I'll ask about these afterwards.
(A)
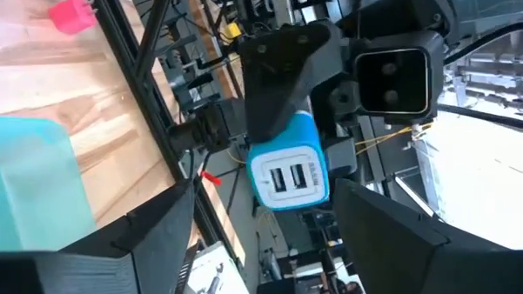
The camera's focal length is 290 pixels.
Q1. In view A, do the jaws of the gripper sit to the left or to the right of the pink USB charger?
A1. Right

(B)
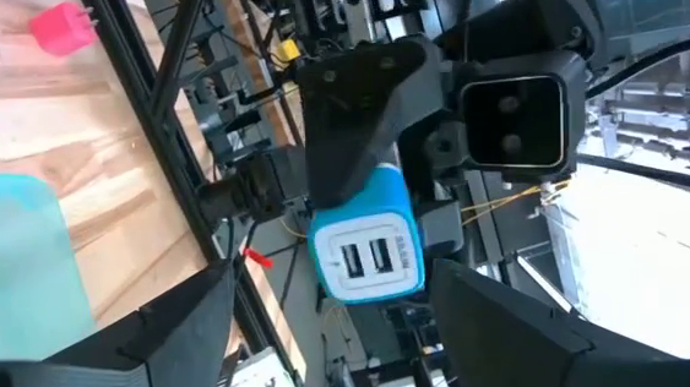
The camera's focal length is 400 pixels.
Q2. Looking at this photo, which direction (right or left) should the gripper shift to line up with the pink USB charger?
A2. Left

